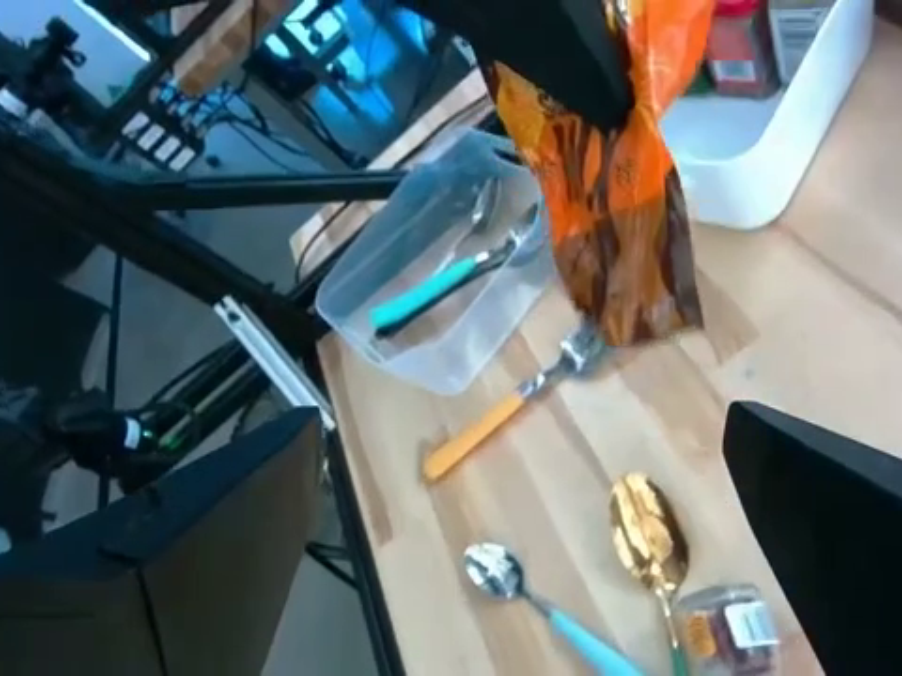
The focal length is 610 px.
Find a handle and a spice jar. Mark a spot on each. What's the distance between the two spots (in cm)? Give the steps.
Handle: at (453, 451), depth ≈ 45.7 cm
Spice jar: at (720, 616), depth ≈ 28.4 cm
Difference across the image ≈ 14.0 cm
Depth difference = 45.7 - 28.4 = 17.3 cm
Distance = √(difference across the image² + depth difference²) = √(14.0² + 17.3²) = 22.3 cm
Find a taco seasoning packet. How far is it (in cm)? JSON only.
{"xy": [604, 169], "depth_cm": 15.6}
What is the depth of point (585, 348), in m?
0.424
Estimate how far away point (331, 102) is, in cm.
255.8
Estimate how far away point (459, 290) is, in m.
0.535
